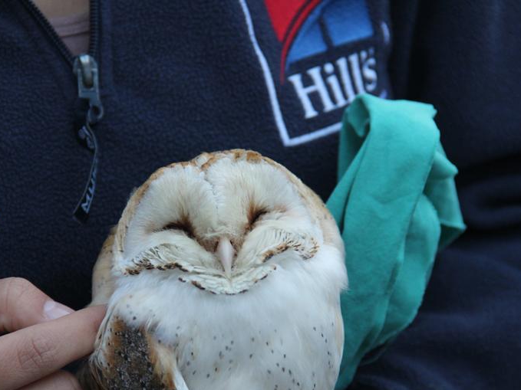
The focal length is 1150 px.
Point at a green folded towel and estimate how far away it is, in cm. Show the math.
Position in the image: (389, 218)
Opposite edges: (343, 388), (400, 101)
Size in the image = sqrt((400 - 343)^2 + (388 - 101)^2) = 293 px
Physical size: about 11.8 cm
Depth = focal length * physical size / size in the image = 1150 * 11.8 / 293 = 46.3 cm
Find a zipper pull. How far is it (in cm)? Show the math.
Position in the image: (85, 130)
Opposite edges: (84, 222), (88, 55)
Size in the image = sqrt((88 - 84)^2 + (222 - 55)^2) = 167 px
Physical size: about 6.6 cm
Depth = focal length * physical size / size in the image = 1150 * 6.6 / 167 = 45.4 cm
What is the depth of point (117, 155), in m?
0.474
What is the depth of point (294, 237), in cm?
42.3
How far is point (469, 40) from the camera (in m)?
0.531
